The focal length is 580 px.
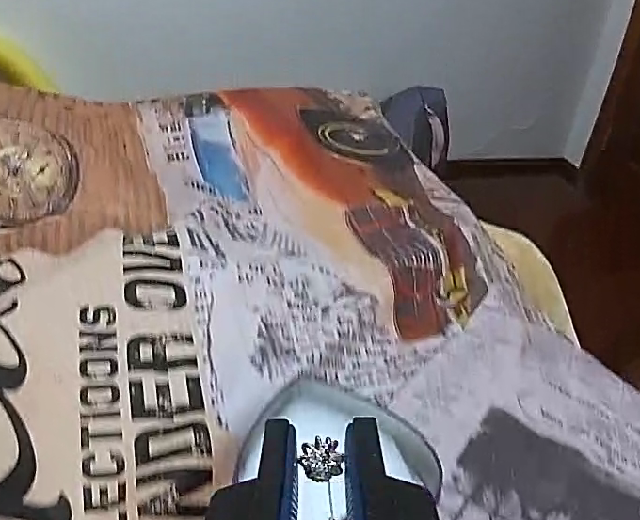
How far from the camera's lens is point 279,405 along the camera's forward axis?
0.299 metres

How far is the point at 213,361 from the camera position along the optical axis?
0.340 metres

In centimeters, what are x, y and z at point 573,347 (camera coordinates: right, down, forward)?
(21.1, 7.1, 44.4)

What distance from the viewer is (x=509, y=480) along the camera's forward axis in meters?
0.295

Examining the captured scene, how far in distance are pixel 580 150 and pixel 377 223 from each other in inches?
74.48

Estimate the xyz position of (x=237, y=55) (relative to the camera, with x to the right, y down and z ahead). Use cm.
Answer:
(-21.3, -53.4, 142.8)

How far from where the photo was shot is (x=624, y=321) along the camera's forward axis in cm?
152.9

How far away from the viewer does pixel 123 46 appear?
1282 mm

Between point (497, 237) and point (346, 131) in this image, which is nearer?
point (497, 237)

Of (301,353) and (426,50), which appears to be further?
(426,50)

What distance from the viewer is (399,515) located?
0.086m

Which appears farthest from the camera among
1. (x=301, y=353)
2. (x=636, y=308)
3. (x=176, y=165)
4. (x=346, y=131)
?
(x=636, y=308)

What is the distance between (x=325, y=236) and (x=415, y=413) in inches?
10.27

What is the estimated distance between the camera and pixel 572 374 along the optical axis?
378 mm

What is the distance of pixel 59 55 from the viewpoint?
1218 mm

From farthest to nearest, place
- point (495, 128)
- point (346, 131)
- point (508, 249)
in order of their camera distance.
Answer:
1. point (495, 128)
2. point (346, 131)
3. point (508, 249)

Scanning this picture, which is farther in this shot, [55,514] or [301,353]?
[301,353]

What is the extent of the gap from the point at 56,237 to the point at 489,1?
1626 mm

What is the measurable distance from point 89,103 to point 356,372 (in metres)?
0.640

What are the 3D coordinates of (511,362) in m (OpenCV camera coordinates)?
(0.133, 0.070, 0.383)

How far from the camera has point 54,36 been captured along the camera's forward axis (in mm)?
1186

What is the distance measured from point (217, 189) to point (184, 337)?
32.6 cm

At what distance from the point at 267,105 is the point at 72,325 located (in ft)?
1.681
